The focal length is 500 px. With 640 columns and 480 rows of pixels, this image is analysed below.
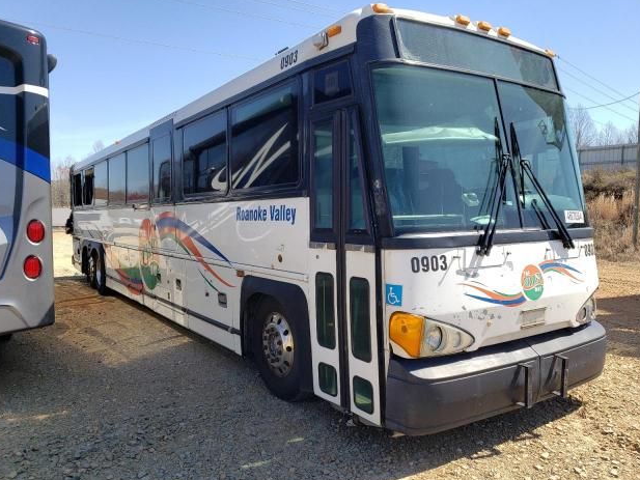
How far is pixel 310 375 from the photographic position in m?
4.00

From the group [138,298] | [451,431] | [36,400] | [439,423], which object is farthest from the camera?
[138,298]

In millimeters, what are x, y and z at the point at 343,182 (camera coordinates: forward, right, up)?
(3548, 170, 406)

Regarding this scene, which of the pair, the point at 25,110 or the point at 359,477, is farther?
the point at 25,110

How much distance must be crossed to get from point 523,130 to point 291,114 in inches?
72.3

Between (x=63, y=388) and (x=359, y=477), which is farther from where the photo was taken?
(x=63, y=388)

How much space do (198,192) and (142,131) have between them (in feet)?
8.45

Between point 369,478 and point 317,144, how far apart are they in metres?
2.39

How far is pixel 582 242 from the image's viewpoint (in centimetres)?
395

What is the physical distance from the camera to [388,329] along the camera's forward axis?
3189 millimetres

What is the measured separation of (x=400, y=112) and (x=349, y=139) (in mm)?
405

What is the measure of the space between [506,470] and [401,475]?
692 mm

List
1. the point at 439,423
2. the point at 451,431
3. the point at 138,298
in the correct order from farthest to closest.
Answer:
1. the point at 138,298
2. the point at 451,431
3. the point at 439,423

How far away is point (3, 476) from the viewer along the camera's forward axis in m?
3.31

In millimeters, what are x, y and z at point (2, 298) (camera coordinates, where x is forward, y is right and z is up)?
(4280, -2716, -496)

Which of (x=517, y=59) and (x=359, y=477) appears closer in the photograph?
(x=359, y=477)

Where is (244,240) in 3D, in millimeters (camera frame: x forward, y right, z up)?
(4895, -742, 1)

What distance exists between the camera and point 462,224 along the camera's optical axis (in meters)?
3.33

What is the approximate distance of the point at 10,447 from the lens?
3.71 metres

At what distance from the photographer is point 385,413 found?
10.5 feet

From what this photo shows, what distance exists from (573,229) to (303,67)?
8.14 feet

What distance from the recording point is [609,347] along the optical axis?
5834 millimetres

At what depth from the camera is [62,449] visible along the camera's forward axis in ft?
12.0
